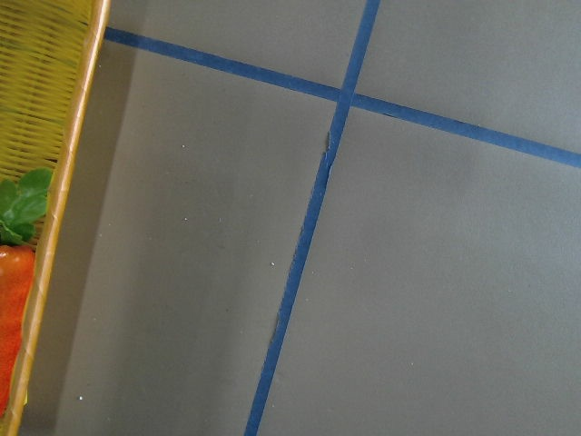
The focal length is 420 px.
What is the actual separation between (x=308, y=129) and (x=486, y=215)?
0.15 m

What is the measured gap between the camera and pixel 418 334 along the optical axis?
336mm

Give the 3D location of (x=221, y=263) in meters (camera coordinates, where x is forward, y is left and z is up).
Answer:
(0.336, 0.056, -0.038)

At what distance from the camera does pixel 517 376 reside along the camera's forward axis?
1.101 feet

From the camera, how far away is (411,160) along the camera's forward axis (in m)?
0.33

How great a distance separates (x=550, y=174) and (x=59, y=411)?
0.44m

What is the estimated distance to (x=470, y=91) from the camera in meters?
0.32

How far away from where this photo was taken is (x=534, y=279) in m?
0.33

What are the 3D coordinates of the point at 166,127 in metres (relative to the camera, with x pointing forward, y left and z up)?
(0.328, 0.098, 0.070)

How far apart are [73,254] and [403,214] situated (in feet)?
0.87

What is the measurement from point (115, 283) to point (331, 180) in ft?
0.63

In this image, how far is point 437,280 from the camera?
1.090 ft

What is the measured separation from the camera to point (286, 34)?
32.3cm

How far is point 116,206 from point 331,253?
17.5 cm

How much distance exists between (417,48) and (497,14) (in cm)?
6.5

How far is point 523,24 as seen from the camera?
0.32m

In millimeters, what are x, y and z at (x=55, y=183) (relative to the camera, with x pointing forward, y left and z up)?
(269, 151, 22)

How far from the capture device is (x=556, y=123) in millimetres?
321
